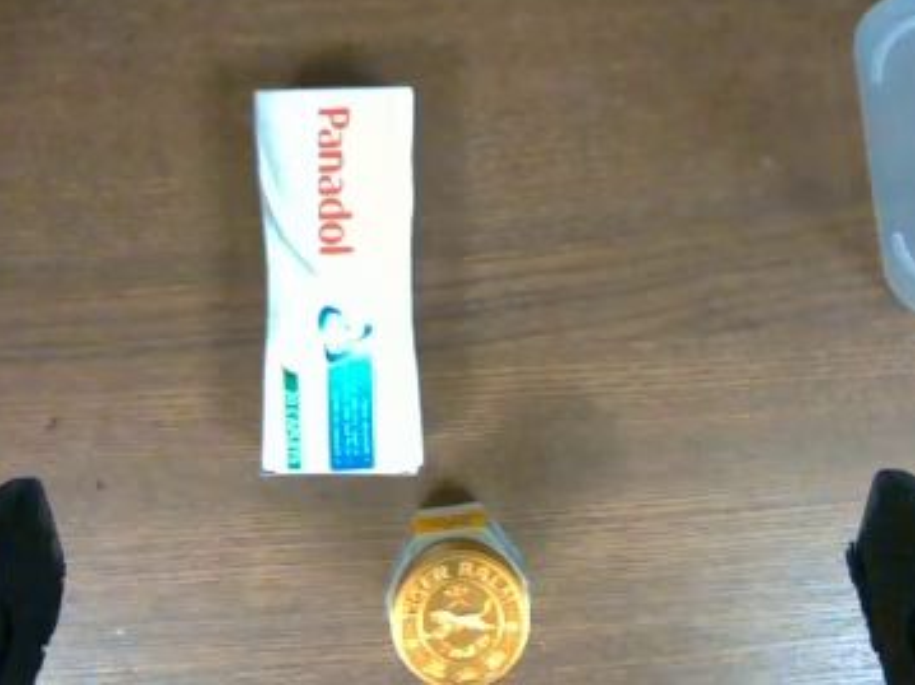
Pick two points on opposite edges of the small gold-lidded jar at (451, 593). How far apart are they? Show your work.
Physical size ~ 4.0 cm
Edges: (387, 597), (527, 589)
Size in the image = sqrt((527 - 387)**2 + (597 - 589)**2) = 140 px
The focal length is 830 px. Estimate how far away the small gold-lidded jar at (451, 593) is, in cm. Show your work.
Distance from the camera = focal length * physical size / size in the image = 830 * 4.0 / 140 = 23.7 cm
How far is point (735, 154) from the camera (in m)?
0.296
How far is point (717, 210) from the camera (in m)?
0.294
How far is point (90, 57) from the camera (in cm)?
29.2
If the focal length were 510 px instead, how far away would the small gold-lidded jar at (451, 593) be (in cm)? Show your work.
Distance from the camera = focal length * physical size / size in the image = 510 * 4.0 / 140 = 14.6 cm
